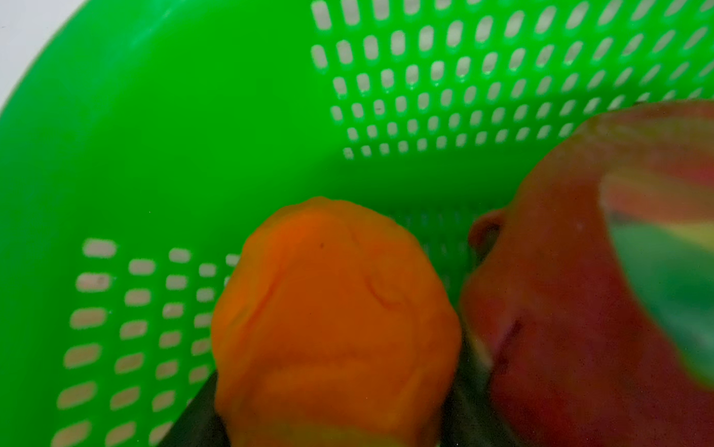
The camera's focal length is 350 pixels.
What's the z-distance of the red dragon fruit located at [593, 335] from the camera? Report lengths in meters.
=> 0.069
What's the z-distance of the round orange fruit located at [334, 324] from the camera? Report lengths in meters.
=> 0.077
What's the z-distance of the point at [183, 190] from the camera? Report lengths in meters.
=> 0.095
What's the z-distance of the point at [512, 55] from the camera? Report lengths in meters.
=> 0.094
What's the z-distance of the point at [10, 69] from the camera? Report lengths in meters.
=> 0.199
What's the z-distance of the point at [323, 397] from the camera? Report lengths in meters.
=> 0.074
